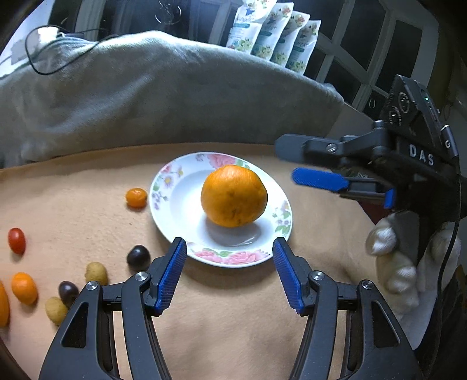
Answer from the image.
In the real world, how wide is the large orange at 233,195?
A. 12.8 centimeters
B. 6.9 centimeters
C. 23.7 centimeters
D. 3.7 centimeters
B.
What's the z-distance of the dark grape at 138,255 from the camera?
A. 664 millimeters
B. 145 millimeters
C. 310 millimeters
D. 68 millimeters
B.
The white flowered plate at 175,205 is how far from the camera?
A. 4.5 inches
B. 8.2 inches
B.
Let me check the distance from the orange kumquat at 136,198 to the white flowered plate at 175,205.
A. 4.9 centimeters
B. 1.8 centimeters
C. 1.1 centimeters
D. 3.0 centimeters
A.
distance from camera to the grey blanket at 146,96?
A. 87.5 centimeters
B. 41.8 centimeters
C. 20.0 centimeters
C.
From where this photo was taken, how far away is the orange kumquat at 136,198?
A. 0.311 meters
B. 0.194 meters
B.
